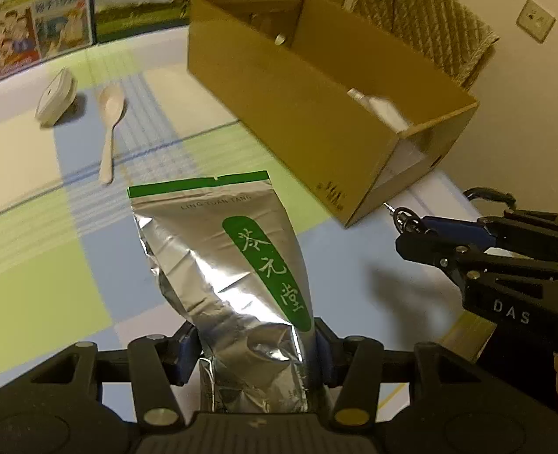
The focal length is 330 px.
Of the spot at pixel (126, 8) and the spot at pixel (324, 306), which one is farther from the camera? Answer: the spot at pixel (126, 8)
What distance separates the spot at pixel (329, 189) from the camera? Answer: approximately 12.9 in
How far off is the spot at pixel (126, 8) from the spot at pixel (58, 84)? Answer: approximately 9.8 in
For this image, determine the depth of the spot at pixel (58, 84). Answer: approximately 12.0 in
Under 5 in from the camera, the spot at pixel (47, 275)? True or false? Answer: false
